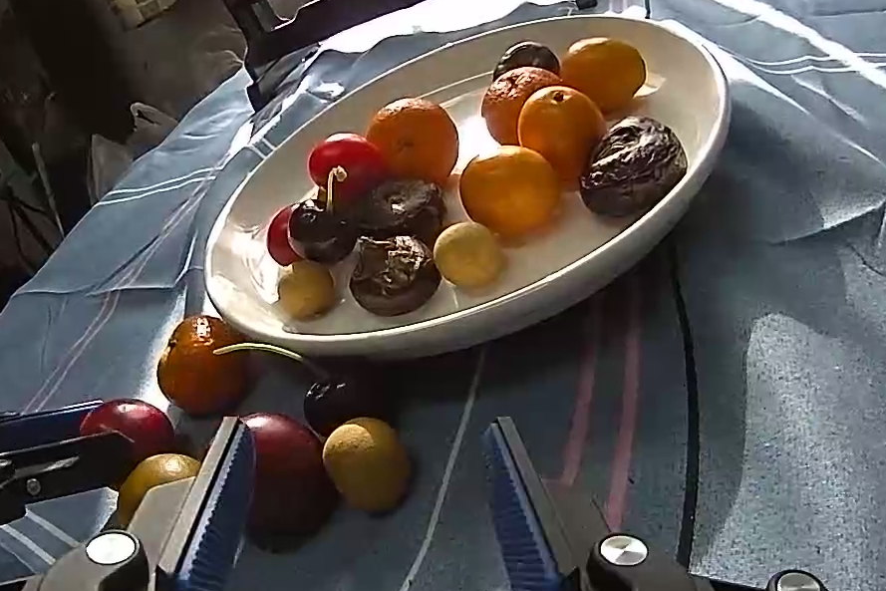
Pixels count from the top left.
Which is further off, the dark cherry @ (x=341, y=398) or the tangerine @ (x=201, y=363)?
The tangerine, by depth.
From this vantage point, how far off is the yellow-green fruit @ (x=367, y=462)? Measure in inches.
That's 6.8 in.
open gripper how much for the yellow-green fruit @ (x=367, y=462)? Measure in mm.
It measures about 24 mm.
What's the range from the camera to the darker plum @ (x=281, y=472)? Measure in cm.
About 18.2 cm.
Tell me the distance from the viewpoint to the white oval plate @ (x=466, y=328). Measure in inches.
Approximately 7.0 in.
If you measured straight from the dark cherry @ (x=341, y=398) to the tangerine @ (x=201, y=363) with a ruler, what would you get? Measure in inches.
Straight line: 3.1 in.
